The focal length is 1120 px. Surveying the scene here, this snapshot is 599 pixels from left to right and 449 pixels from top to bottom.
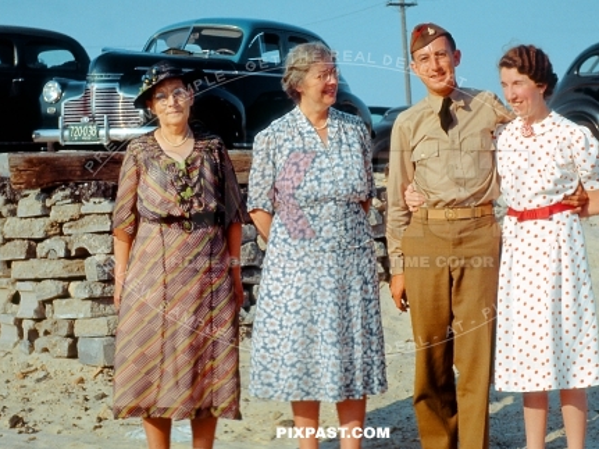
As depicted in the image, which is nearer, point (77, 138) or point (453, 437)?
point (453, 437)

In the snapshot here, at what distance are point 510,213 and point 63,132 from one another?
639 centimetres

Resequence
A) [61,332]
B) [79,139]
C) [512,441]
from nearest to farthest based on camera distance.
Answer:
[512,441], [61,332], [79,139]

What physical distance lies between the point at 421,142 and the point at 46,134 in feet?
21.1

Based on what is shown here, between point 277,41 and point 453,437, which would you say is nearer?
point 453,437

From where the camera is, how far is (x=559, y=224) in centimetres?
465

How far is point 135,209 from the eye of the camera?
4940mm

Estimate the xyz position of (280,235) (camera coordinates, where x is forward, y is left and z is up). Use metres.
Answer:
(4.82, 0.08, -0.05)

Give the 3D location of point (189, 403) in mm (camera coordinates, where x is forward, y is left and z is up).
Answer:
(4816, 472, -771)

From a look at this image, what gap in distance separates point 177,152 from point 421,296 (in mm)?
1241

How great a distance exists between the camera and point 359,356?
15.7 ft

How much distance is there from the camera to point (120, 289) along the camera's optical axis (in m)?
4.90

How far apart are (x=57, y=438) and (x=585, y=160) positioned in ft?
11.0

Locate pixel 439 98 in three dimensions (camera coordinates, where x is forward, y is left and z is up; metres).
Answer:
(4.76, -0.60, 0.54)

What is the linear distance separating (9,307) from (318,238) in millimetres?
4125

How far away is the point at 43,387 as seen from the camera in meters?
7.46

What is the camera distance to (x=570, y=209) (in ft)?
15.3

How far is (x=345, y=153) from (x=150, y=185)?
2.81 feet

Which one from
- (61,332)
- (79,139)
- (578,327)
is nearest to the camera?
(578,327)

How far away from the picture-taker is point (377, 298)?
487 centimetres

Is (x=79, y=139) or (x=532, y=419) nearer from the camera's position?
(x=532, y=419)

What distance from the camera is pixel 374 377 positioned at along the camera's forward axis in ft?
15.8

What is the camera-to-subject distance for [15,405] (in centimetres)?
717
